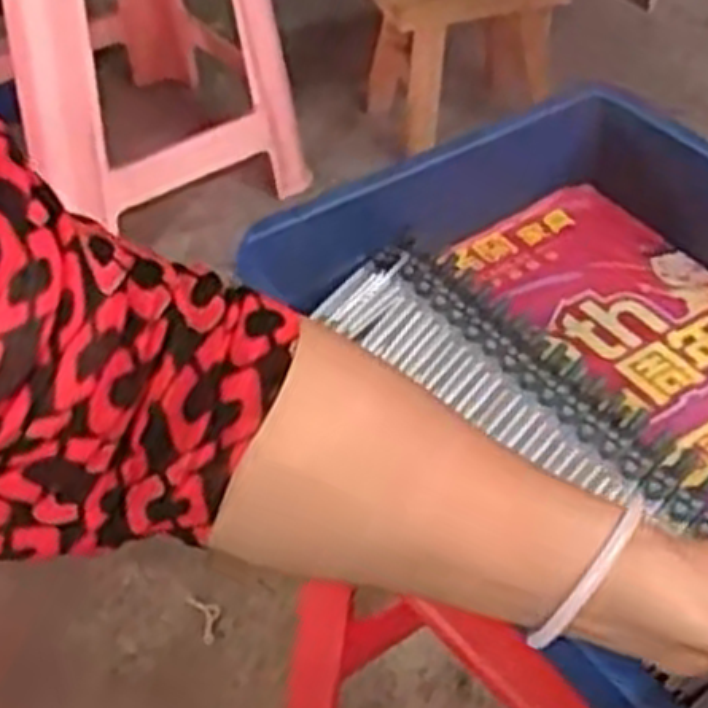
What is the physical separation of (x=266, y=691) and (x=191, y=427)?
2.401 feet

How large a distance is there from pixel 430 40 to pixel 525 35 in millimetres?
120

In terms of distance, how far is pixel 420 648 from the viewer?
1079 millimetres

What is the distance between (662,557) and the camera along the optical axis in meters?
0.415

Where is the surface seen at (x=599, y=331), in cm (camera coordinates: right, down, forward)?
(14.1, -1.3, 68.8)

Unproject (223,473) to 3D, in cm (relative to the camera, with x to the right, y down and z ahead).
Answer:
(-4.2, 3.9, 39.2)

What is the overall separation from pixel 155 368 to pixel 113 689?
76.2cm

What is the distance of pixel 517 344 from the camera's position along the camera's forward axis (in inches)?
24.61

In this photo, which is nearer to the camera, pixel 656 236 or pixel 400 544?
pixel 400 544

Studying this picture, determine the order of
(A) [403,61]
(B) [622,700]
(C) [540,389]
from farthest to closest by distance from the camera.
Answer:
(A) [403,61], (C) [540,389], (B) [622,700]

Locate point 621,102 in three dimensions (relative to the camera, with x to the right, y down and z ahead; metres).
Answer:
(0.161, -0.151, 0.716)

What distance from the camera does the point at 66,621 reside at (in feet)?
3.648

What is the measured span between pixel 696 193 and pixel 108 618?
26.58 inches

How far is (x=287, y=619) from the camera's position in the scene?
110.1 cm

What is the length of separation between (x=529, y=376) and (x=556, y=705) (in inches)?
6.36

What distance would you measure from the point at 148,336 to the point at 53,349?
0.044 metres

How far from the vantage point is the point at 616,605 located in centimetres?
41.8

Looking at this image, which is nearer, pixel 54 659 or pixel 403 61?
pixel 54 659

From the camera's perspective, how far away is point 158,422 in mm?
382

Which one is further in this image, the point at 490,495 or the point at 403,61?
the point at 403,61

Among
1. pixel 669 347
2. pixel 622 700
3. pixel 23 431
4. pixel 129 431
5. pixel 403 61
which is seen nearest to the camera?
pixel 23 431

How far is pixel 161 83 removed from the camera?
5.456 ft

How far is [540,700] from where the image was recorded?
0.584 meters
